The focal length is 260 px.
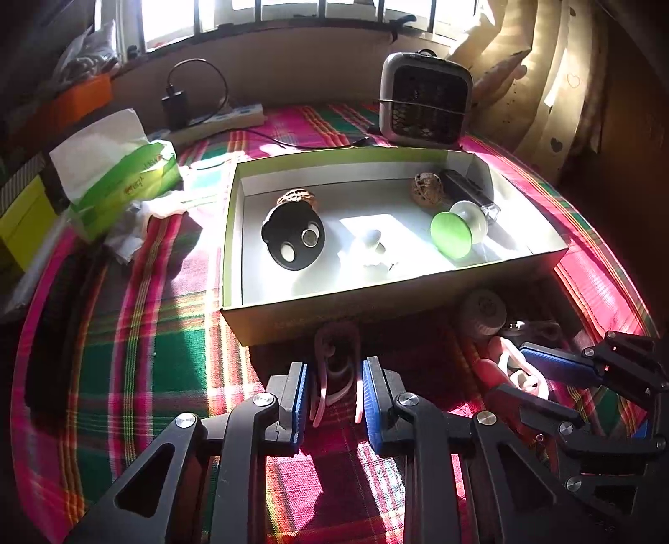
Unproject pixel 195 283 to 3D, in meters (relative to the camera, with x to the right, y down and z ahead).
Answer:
(-0.091, -0.001, 0.154)

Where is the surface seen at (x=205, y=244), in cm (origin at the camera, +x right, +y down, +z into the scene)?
(-9.6, -3.1, 17.5)

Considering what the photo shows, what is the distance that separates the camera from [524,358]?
0.109 m

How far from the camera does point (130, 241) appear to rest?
0.166 metres

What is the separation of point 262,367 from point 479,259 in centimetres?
16.5

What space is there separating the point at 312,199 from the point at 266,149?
0.167 m

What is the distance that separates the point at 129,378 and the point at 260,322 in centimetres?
9.8

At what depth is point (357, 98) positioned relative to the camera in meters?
0.495

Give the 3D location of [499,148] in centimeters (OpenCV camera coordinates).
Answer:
(31.2, -25.7, 36.4)

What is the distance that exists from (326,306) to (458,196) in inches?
6.88

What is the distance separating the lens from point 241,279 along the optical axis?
5.88 inches

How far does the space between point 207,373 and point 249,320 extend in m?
0.044

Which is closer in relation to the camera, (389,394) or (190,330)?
(389,394)

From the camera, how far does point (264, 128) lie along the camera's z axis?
0.339m

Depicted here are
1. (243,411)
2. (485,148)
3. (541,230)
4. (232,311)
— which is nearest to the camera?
(243,411)

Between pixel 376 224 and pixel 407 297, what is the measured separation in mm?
84

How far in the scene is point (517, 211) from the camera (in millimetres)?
185

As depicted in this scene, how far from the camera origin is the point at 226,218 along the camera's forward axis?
0.135m

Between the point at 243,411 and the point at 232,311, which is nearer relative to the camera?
the point at 243,411

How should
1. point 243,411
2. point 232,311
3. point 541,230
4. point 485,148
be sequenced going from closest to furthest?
point 243,411 < point 232,311 < point 541,230 < point 485,148

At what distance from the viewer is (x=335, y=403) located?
113 millimetres

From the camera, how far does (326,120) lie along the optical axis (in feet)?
1.205

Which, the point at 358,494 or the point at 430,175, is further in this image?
the point at 430,175
